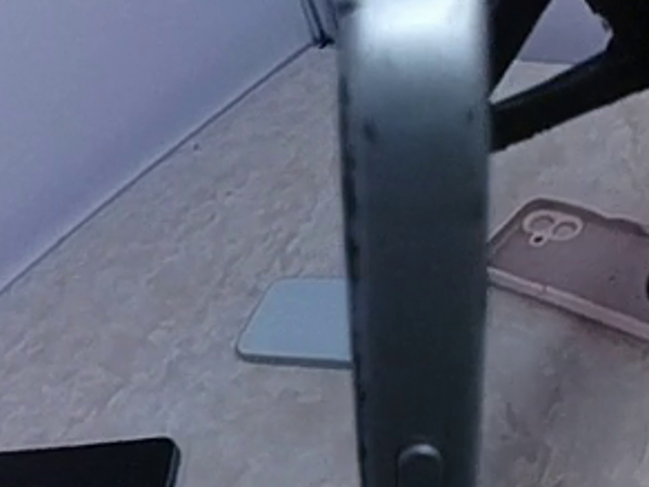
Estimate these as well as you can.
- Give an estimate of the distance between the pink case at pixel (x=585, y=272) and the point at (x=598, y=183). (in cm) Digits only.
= 9.5
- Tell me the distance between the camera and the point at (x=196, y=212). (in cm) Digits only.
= 65.2
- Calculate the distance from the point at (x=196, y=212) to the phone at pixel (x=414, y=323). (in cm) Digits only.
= 61.5
